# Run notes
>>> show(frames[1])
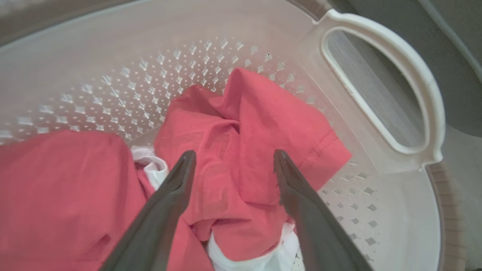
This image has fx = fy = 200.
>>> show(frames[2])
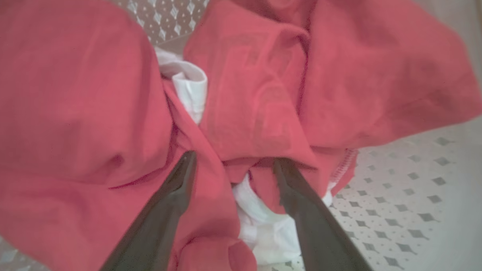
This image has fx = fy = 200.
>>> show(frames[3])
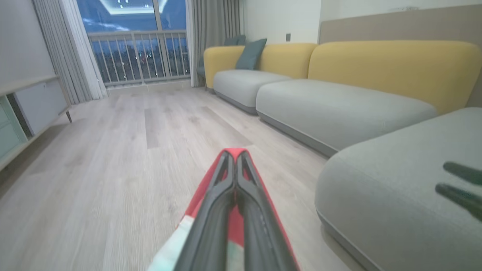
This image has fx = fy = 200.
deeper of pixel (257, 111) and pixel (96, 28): Pixel (96, 28).
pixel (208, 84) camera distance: 3209mm.
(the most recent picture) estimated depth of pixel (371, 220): 517mm.
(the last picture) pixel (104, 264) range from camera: 674mm.
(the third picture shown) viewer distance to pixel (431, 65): 1108mm.
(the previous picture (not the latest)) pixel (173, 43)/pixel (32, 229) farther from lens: Pixel (173, 43).
